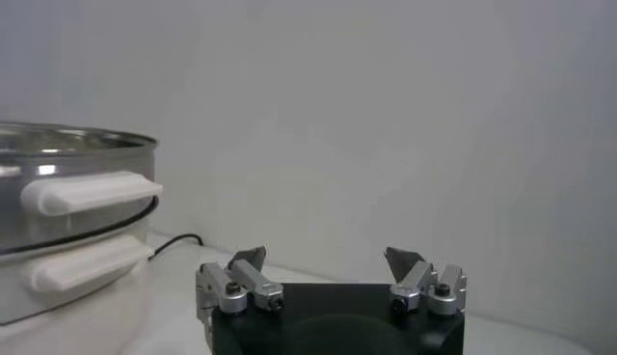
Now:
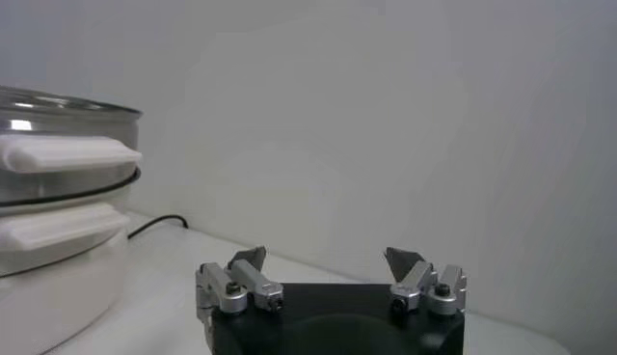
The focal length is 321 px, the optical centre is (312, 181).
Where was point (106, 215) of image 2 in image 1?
[131, 247]
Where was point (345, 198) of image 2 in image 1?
[356, 208]
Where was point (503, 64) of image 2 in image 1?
[506, 69]
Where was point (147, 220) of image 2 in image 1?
[166, 240]
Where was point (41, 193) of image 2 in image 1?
[71, 230]
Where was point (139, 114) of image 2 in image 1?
[155, 143]
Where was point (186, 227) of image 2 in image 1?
[201, 244]
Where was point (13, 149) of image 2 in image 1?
[46, 195]
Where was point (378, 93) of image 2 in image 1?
[383, 103]
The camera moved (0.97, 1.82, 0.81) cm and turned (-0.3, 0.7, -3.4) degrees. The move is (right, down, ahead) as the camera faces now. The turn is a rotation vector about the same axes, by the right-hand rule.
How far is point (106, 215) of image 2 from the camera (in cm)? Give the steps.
In image 1: (131, 247)
Lens distortion: small
Corrected for the turn = (131, 247) rotated by (0.3, -0.7, 3.4) degrees = (122, 235)
Disparity in y = 235 - 215 = 20 px
Pixels from centre = 235 - 181 = 54 px
Depth = (focal length * move down - pixels from centre * move ahead) / disparity = (321 * 1.82 - 54 * 0.81) / 20 = (584.22 - 43.74) / 20 = 540.48 / 20 = 27.0 cm
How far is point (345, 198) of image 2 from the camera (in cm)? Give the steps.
In image 1: (356, 208)
Lens distortion: small
Corrected for the turn = (356, 208) rotated by (0.3, -0.7, 3.4) degrees = (350, 209)
Disparity in y = 209 - 198 = 11 px
Pixels from centre = 209 - 181 = 28 px
Depth = (focal length * move down - pixels from centre * move ahead) / disparity = (321 * 1.82 - 28 * 0.81) / 11 = (584.22 - 22.68) / 11 = 561.54 / 11 = 51.0 cm
